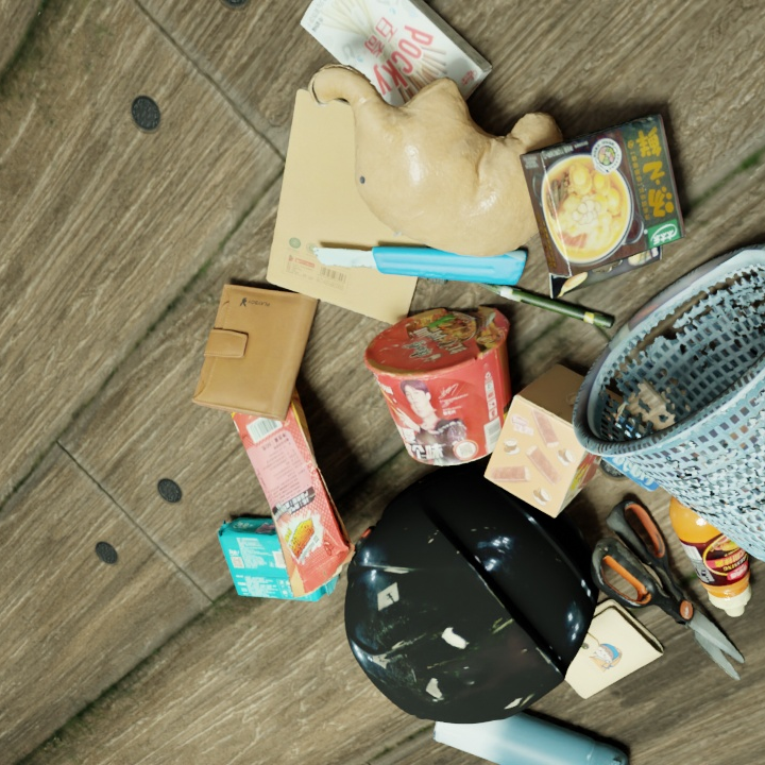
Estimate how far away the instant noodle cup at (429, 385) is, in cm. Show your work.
Opposite edges: (438, 307), (437, 466)
Physical span across the view ≈ 14.9 cm
Apparent span = √((438 − 437)² + (466 − 307)²) = 159 px
Focal length ≈ 970 px
Depth = focal length × physical span ÷ apparent span = 970 × 14.9 ÷ 159 = 90.9 cm
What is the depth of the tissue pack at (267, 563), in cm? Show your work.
Opposite edges: (228, 566), (339, 575)
Physical span across the view ≈ 13.0 cm
Apparent span = √((339 − 228)² + (575 − 566)²) = 111 px
Depth = focal length × physical span ÷ apparent span = 970 × 13.0 ÷ 111 = 113.6 cm
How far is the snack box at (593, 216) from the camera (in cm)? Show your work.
Opposite edges: (589, 134), (622, 273)
Physical span across the view ≈ 11.7 cm
Apparent span = √((622 − 589)² + (273 − 134)²) = 143 px
Depth = focal length × physical span ÷ apparent span = 970 × 11.7 ÷ 143 = 79.4 cm
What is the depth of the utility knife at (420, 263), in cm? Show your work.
Opposite edges: (318, 260), (525, 267)
Physical span across the view ≈ 19.3 cm
Apparent span = √((525 − 318)² + (267 − 260)²) = 207 px
Depth = focal length × physical span ÷ apparent span = 970 × 19.3 ÷ 207 = 90.4 cm
